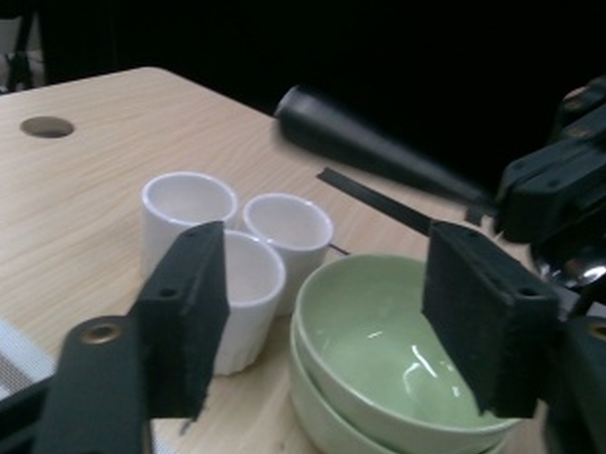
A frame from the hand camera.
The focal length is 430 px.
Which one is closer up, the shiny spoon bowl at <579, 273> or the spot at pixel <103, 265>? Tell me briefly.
Going with the shiny spoon bowl at <579, 273>.

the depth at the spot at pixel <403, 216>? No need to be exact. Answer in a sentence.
It's roughly 48 centimeters from the lens.

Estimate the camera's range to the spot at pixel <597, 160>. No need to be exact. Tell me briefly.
Maybe 14 centimeters.

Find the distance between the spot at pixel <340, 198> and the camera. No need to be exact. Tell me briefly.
Somewhere near 47 centimeters.

